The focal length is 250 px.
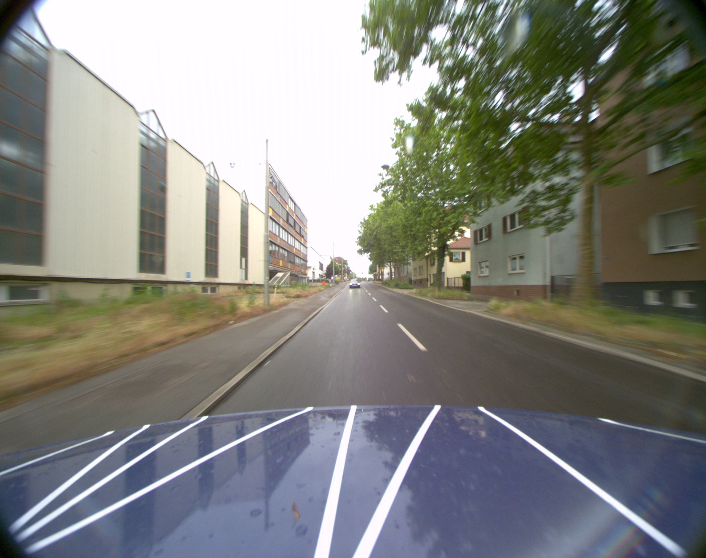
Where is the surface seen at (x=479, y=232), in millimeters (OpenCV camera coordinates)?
(11818, -4697, 23407)

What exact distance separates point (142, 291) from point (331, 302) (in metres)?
10.9

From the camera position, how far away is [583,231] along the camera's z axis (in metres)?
6.90

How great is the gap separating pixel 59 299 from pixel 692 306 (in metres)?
23.5

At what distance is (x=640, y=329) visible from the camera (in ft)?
18.7

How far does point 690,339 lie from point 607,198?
9.33 metres

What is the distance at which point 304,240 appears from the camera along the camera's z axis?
55.4 meters

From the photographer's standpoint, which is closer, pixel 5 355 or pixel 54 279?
pixel 5 355

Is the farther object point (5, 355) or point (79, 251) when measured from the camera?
point (79, 251)

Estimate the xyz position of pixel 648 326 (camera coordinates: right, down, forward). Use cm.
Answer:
(648, 99, 546)

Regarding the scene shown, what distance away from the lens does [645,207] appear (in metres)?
9.80

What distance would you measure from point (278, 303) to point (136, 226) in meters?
8.38

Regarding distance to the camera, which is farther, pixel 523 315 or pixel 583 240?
pixel 523 315

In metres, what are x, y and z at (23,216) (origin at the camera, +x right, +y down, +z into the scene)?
(-11.56, -2.28, 8.66)

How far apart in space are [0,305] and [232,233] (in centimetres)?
1573

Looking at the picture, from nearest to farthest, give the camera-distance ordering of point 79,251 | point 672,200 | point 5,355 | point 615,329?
point 615,329 < point 5,355 < point 672,200 < point 79,251

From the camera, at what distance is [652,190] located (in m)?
9.60

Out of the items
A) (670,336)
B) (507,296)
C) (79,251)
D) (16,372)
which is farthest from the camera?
(507,296)

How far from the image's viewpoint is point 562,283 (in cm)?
1522

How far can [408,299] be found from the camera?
60.8 feet

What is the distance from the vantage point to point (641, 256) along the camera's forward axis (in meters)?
9.97

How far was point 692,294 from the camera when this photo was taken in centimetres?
867

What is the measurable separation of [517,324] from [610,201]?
8719 mm
